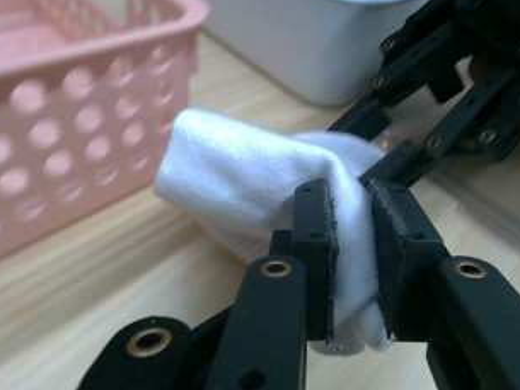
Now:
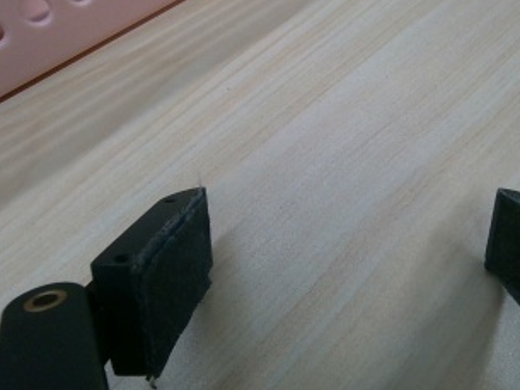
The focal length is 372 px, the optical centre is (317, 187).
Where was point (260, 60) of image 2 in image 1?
[123, 310]
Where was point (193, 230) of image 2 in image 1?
on the gripper
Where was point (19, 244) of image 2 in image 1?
out of view
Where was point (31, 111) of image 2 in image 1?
out of view
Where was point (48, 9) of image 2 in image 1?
out of view
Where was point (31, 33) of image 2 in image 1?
out of view
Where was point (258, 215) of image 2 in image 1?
out of view
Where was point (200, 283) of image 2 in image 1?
on the gripper
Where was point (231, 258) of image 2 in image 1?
out of view
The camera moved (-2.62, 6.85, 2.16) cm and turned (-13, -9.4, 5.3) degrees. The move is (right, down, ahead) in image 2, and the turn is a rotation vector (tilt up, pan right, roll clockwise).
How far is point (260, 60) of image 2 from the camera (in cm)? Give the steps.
Same point in image 1: (123, 310)
Lens distortion: small
Without the rotation = (123, 310) rotated by (13, 9.4, -5.3) degrees = (209, 229)
Disparity in y = 229 − 60 = 169 px
Pixels from centre = 229 − 187 = 42 px
Depth = (focal length × move down − pixels from centre × move ahead) / disparity = (372 × 6.85 − 42 × 2.16) / 169 = (2548.2 − 90.72) / 169 = 2457.48 / 169 = 14.5 cm
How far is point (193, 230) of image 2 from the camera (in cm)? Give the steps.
Same point in image 1: it moves with the camera, so can't triangulate
Depth by eye ≈ 8.0 cm
